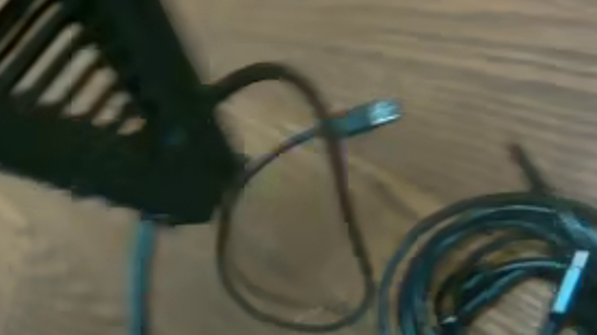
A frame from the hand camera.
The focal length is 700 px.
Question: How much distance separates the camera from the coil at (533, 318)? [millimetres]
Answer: Its depth is about 333 mm.

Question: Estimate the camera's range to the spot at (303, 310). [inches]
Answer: 15.2 in, roughly.

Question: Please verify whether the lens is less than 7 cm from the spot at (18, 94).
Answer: no

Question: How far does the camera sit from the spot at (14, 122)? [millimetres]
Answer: About 104 mm from the camera.

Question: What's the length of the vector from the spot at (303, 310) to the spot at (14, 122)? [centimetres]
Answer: Estimated: 30.0 cm.

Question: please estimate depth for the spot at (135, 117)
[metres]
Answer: Roughly 0.126 m.

